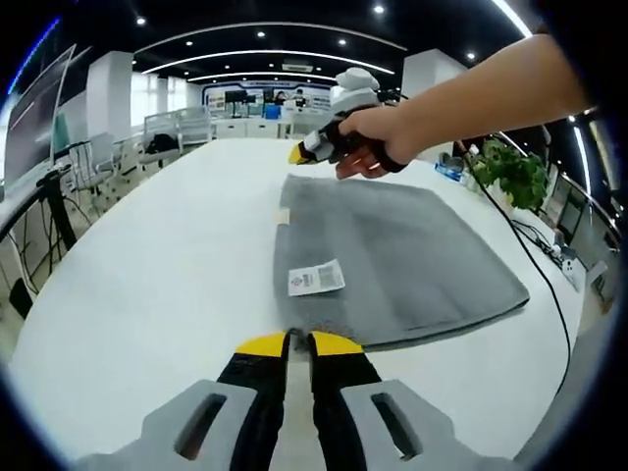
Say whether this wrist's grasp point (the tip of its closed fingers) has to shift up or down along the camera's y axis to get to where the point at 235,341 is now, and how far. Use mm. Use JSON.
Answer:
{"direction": "down", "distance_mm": 24}

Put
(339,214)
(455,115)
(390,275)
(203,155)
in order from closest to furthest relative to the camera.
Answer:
1. (455,115)
2. (390,275)
3. (339,214)
4. (203,155)

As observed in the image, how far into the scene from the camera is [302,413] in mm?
94

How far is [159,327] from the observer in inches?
4.92

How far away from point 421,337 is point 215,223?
0.880 feet

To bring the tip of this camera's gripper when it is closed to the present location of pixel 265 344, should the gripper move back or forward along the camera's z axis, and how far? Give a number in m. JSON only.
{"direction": "back", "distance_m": 0.033}

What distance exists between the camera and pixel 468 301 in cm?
18.0

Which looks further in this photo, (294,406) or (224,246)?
(224,246)

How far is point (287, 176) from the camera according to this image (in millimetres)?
440

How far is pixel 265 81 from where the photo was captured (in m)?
4.653

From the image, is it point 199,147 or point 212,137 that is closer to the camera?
point 199,147

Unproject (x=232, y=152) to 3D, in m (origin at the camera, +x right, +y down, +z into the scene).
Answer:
(-0.254, -0.291, 0.625)

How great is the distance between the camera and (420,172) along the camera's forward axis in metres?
0.744

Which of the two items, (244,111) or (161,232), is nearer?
(161,232)

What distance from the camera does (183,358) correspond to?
0.110m

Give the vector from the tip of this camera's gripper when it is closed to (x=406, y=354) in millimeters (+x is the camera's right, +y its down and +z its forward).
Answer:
(81, 41, 9)

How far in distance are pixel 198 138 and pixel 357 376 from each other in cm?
287.6

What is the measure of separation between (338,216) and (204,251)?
19.2 cm

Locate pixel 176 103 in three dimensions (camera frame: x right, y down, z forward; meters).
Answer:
(-3.767, -3.887, 4.111)

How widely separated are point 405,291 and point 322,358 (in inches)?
5.68

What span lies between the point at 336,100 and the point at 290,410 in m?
0.334

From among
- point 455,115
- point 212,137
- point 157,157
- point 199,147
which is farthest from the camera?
point 212,137

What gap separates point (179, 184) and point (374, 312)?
42.0 centimetres

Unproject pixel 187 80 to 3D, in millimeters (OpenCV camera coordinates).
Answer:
(-3666, -4847, 4165)

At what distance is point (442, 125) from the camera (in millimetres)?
151

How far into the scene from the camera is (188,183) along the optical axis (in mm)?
368

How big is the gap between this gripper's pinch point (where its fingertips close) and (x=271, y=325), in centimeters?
3.9
